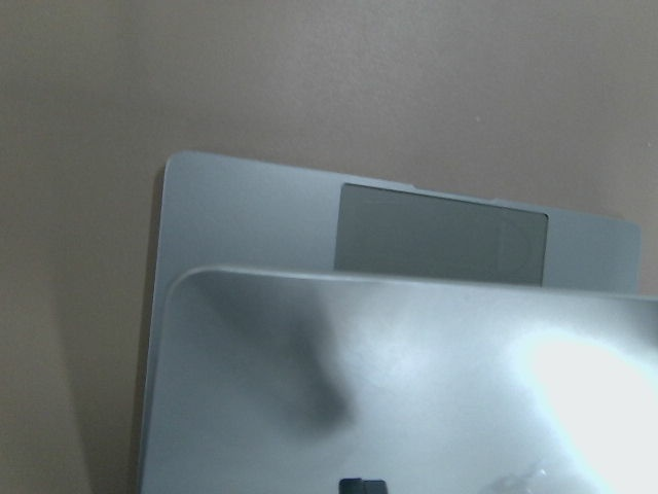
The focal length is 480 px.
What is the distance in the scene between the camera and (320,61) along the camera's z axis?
23.5cm

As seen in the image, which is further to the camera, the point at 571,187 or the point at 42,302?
the point at 571,187

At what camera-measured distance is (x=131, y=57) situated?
20.6 centimetres

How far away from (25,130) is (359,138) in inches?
5.82

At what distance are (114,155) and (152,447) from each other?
124mm

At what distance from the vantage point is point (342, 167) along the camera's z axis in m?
0.24

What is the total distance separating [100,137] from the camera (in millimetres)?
203

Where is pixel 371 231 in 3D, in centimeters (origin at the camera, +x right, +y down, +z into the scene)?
(2.1, -1.0, 24.3)

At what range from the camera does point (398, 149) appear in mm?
251

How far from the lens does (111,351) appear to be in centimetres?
20.9

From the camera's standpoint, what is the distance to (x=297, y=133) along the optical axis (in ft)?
0.76

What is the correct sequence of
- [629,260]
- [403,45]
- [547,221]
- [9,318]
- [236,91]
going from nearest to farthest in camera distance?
[9,318]
[236,91]
[403,45]
[547,221]
[629,260]

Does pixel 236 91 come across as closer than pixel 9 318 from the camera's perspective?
No

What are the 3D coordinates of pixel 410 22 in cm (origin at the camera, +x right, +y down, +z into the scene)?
(4.3, -11.9, 25.1)

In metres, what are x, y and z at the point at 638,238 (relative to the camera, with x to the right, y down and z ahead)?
(0.202, -0.008, 0.312)

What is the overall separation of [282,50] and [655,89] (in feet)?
0.83

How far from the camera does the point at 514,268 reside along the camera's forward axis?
274 mm

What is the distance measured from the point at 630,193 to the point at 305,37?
23.1 cm

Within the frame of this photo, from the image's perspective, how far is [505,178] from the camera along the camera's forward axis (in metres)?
0.28

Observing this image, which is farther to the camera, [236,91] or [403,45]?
[403,45]

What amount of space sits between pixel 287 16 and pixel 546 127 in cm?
16.4

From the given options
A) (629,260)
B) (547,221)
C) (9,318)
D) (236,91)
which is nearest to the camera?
(9,318)

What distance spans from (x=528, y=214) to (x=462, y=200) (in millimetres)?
47
